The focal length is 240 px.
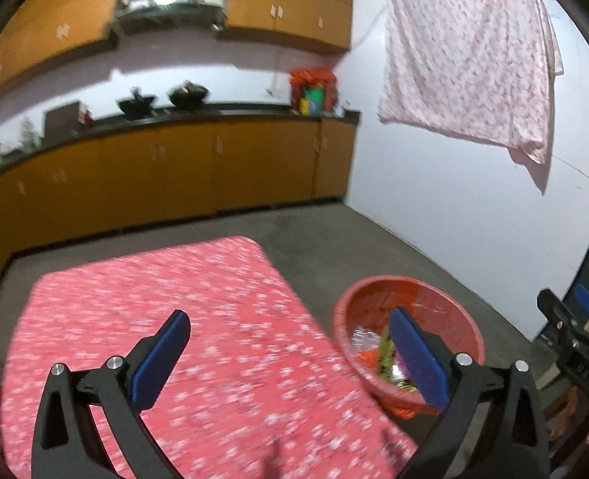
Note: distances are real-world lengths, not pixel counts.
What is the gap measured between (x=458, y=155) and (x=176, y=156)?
1.726 metres

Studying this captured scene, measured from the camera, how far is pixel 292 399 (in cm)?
22.4

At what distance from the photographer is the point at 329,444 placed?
0.174 meters

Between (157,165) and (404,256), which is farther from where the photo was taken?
(404,256)

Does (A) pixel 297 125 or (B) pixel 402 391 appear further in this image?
(A) pixel 297 125

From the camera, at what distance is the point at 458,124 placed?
102.1 cm

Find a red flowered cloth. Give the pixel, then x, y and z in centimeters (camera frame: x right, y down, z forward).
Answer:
(213, 313), at (-12.0, 10.9, 32.7)

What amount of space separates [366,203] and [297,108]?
103.8 centimetres

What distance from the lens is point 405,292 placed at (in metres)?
0.440

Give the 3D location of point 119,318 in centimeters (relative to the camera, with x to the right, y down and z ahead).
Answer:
(-27.1, 12.1, 28.2)

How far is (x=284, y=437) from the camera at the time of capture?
7.12 inches

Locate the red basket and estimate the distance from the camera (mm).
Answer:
(452, 304), 380 mm

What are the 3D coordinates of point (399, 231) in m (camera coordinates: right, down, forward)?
(0.773, -0.058, 1.648)

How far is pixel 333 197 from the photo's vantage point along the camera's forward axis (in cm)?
217.2

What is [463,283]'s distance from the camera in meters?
1.199

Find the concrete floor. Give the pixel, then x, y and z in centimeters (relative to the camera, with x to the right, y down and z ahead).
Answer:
[369, 242], at (51.1, 1.8, 158.7)

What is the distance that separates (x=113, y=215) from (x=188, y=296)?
4.670ft

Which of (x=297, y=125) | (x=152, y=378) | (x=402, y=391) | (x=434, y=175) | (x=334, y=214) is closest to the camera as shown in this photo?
(x=152, y=378)

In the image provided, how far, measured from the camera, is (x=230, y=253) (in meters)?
0.467

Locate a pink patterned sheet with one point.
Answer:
(466,67)

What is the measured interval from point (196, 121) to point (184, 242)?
30.40 inches
